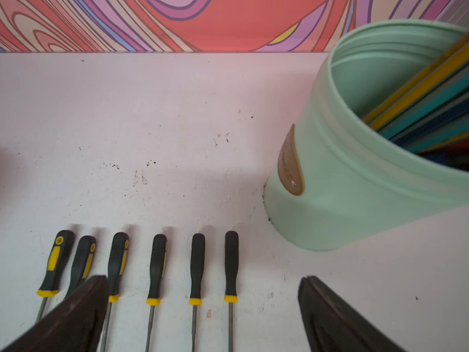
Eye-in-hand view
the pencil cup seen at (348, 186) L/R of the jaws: right
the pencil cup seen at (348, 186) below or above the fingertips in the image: above
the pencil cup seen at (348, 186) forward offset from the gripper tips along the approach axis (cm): 4
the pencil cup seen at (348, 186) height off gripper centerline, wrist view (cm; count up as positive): +3
